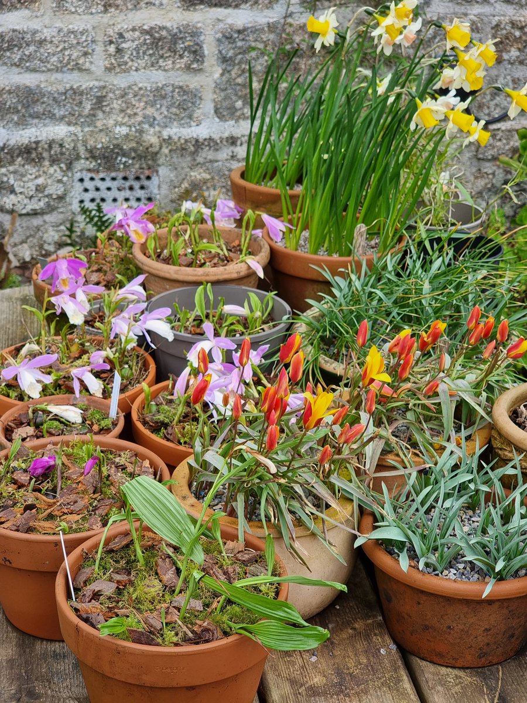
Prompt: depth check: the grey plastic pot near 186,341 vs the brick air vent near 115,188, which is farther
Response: brick air vent

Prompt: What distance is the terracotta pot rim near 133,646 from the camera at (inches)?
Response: 51.3

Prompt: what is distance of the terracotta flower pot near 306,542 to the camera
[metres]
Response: 1.542

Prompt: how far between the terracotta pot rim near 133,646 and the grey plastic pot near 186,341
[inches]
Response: 27.9

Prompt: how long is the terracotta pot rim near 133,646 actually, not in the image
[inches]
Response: 10.2

